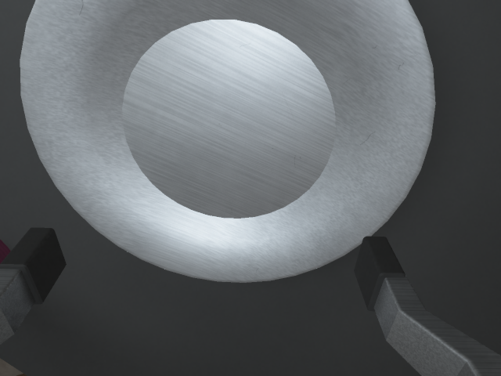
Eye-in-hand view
Question: Which way, and how far, should the hand shift sideways to be centered on pixel (419,114)? (Unit: centimeters) Round it.
Answer: 11 cm right.

Question: How far to go forward till I'm level with pixel (398,151)? (Unit: centimeters) Round it.
Answer: 10 cm.

Question: how much to nudge the hand left or right for pixel (398,151)
(Unit: centimeters) Round it.
Answer: 11 cm right.

